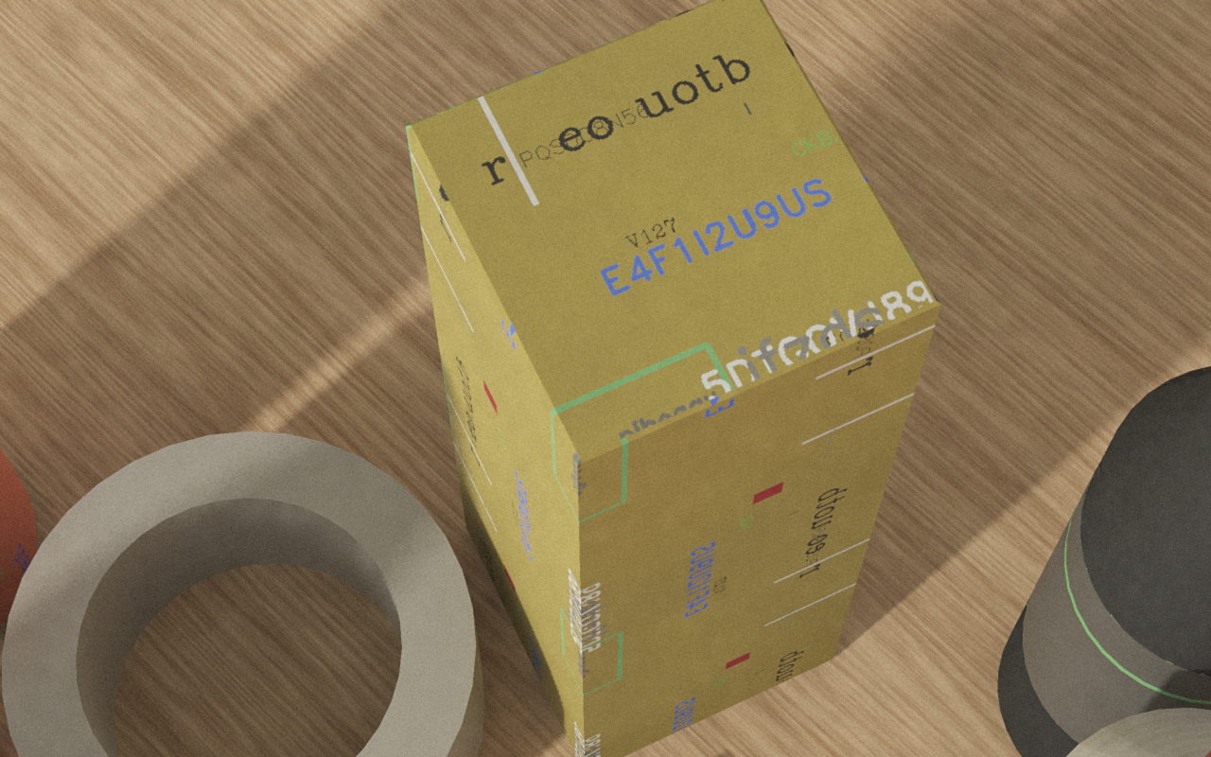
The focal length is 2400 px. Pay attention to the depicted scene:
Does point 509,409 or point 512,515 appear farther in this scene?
point 512,515

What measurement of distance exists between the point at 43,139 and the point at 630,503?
29.9cm

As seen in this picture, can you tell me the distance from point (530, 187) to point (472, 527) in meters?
0.199

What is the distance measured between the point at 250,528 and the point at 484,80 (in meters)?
0.156

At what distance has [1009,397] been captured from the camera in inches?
25.17

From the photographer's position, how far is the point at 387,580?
1.864ft

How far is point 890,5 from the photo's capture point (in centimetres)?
68.8

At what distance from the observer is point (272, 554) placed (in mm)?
614

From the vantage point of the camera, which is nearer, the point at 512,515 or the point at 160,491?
the point at 512,515

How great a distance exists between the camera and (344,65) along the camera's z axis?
679 millimetres

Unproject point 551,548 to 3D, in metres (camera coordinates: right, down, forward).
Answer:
(-0.011, 0.034, 0.480)

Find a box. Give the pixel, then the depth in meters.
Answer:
(667, 364), 0.410 meters

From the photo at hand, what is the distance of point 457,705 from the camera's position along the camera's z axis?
1.824 ft

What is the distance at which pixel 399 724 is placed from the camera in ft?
1.819

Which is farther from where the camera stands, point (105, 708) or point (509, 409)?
point (105, 708)

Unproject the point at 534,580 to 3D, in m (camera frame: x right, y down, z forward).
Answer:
(-0.016, 0.045, 0.530)

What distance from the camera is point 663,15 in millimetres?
686

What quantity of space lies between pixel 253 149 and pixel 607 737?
202 millimetres
